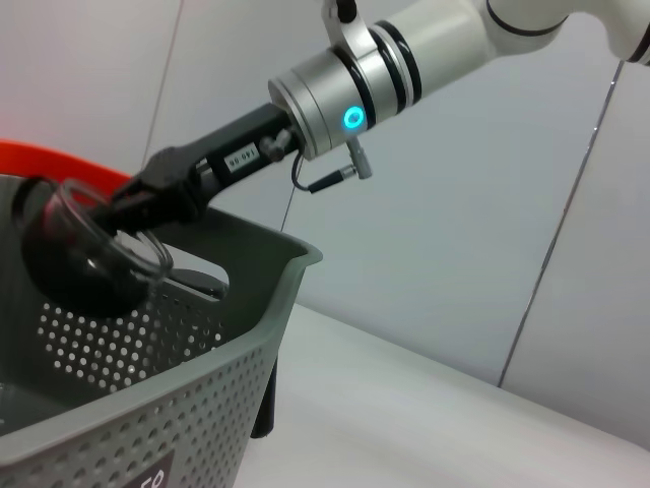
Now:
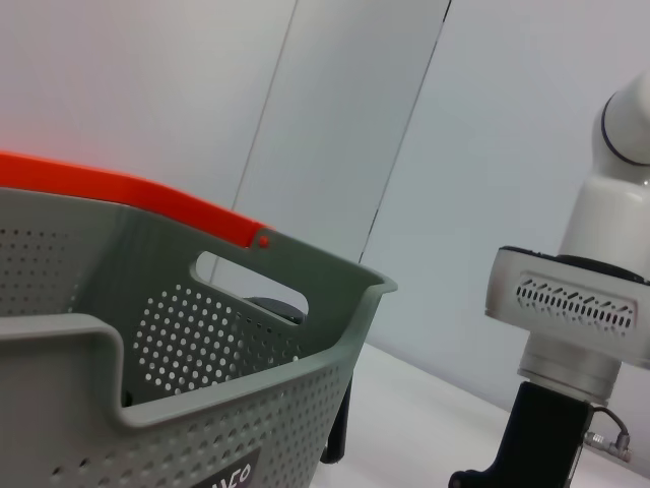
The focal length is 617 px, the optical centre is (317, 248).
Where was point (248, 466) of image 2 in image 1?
[160, 472]
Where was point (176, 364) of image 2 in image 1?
[87, 349]
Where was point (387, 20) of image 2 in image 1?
out of view
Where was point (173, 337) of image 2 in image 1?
[80, 321]
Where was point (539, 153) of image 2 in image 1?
[464, 104]
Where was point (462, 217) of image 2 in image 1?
[389, 172]
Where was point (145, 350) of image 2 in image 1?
[52, 335]
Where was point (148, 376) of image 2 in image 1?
[57, 363]
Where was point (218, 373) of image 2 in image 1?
[135, 356]
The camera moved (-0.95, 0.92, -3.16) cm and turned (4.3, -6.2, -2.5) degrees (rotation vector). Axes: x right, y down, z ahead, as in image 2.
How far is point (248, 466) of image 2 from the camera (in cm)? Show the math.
Same point in image 1: (160, 472)
Lens distortion: small
With the camera's turn undone = (160, 472) rotated by (-4.3, 6.2, 2.5) degrees = (215, 514)
Shift in y = 514 - 466 = 48 px
Pixels from centre = 514 - 248 = 266 px
Depth = (focal length · move down - pixels from centre · move ahead) / shift = (617 · 0.92 - 266 · (-3.16)) / 48 = (567.64 - (-840.56)) / 48 = 1408.2 / 48 = 29.3 cm
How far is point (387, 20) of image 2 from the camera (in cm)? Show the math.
Same point in image 1: out of view, so can't triangulate
Estimated depth ≈ 80.8 cm
